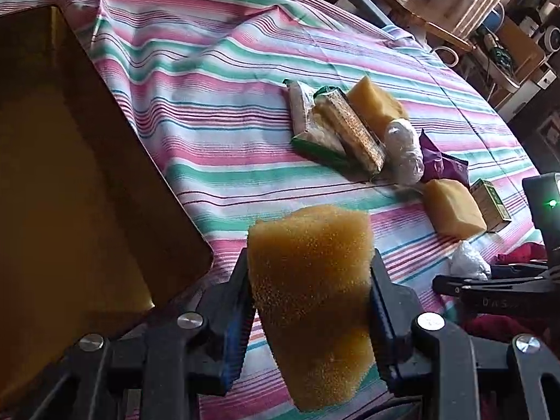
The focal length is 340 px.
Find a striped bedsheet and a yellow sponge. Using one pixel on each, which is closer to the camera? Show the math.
Striped bedsheet: pixel (196, 59), depth ≈ 32.0 cm
Yellow sponge: pixel (372, 103), depth ≈ 37.3 cm
Depths: 32.0 < 37.3
Answer: striped bedsheet
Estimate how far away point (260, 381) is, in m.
0.167
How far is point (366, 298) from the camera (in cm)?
9.4
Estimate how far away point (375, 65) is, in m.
0.571
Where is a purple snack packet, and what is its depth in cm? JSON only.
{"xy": [441, 165], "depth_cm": 37.9}
